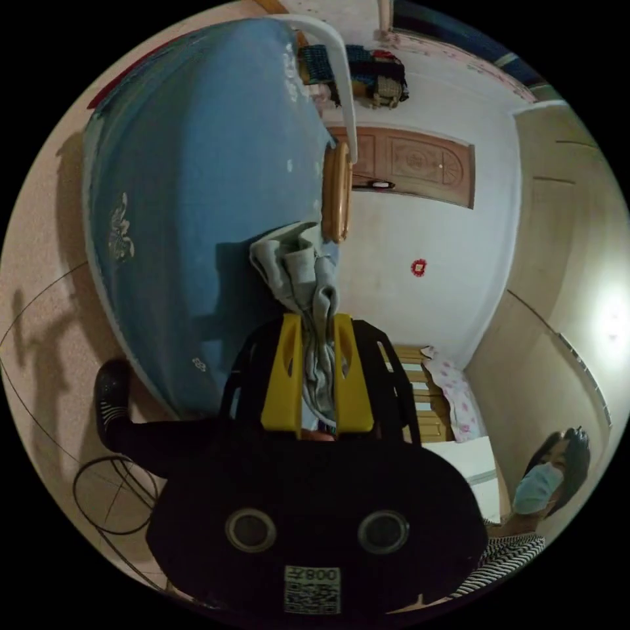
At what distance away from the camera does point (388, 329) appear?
3.247 m
